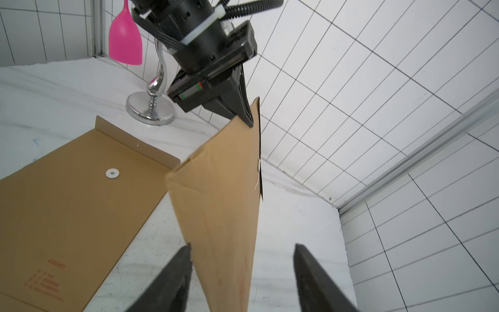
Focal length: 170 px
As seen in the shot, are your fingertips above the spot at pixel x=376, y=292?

yes

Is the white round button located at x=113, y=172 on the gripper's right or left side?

left

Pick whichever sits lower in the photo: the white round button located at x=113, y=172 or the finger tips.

the finger tips

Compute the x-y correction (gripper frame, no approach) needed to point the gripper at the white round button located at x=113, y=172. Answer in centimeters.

left by 29.9 cm / down by 12.3 cm

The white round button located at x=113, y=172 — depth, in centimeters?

40.0 cm

